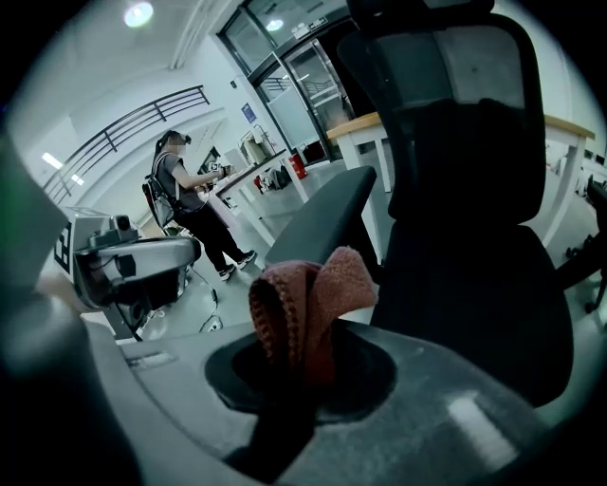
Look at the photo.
Is the camera more than 0.58ft away from the folded rust-red cloth at (308, 305)? Yes or no? -> No
The spot at pixel (200, 140) and the spot at pixel (329, 218): which of them is farther from the lens? -> The spot at pixel (200, 140)
I need to know which is nearer the camera, the spot at pixel (284, 167) or the spot at pixel (248, 233). -> The spot at pixel (248, 233)
